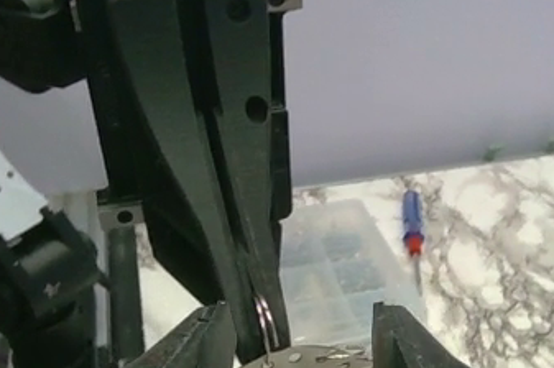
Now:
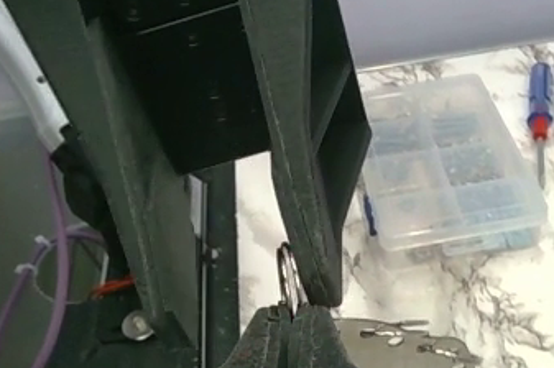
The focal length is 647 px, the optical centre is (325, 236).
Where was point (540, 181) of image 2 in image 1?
[418, 290]
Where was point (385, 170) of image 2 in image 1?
[285, 281]
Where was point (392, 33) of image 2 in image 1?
hidden
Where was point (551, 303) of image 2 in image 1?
out of view
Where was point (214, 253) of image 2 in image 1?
[122, 363]
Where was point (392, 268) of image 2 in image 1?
out of view
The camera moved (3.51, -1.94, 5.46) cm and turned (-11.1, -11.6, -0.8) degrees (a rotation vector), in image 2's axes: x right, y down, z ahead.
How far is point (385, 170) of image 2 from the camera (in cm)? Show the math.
In image 1: (285, 281)
Lens distortion: small
With the camera's turn undone = (285, 281) rotated by (11.1, 11.6, 0.8) degrees = (417, 155)
Parallax in x = 417 - 385 = 32 px
Pixels from centre = 417 - 325 = 92 px
Depth = (focal length · move right - pixels from centre · move ahead) / parallax = (647 · 3.51 - 92 · 5.46) / 32 = (2270.97 - 502.32) / 32 = 1768.65 / 32 = 55.3 cm
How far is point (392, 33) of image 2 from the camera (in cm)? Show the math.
In image 1: hidden, so can't triangulate
Depth by eye ≈ 76.9 cm
